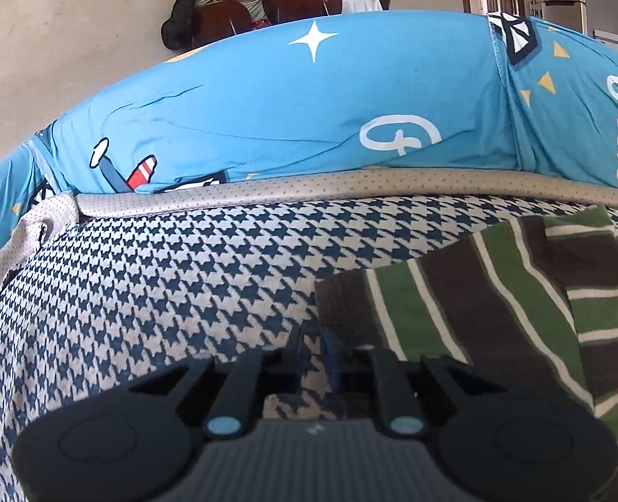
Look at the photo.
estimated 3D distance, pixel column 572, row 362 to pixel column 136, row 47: 1626 mm
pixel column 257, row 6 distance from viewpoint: 1127 mm
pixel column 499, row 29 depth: 201 mm
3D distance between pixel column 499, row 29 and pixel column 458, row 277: 254 mm
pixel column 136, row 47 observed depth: 1012 mm
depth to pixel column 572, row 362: 116 mm
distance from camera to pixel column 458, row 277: 181 mm
